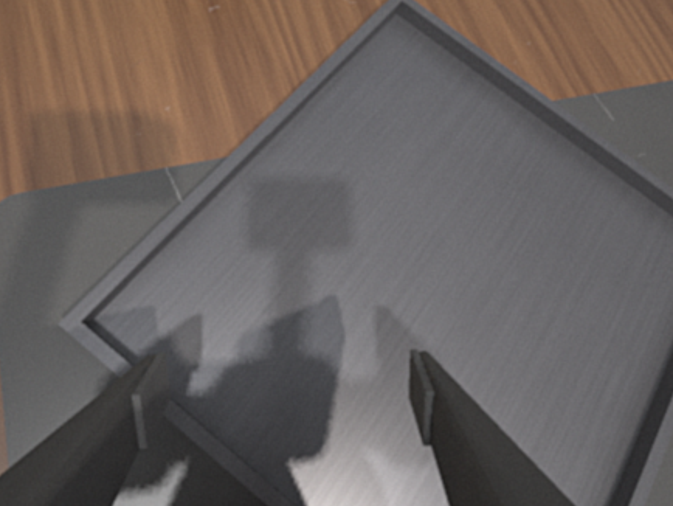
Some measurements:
Of point (438, 34) and point (16, 182), the one sitting further away is point (438, 34).
Of point (422, 472) and point (234, 135), the one sitting further away is point (234, 135).
Of the tray @ (433, 258) and point (207, 342), the one sitting further away is the tray @ (433, 258).
